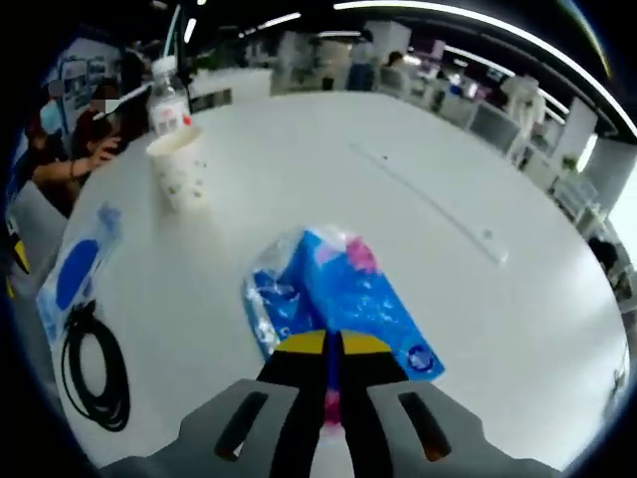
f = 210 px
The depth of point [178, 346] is 0.11 meters.
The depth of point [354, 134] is 0.38 meters.
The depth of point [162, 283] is 0.14 meters.
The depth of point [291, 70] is 3.41 meters.
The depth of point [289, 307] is 0.13 meters.
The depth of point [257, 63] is 3.23 meters.
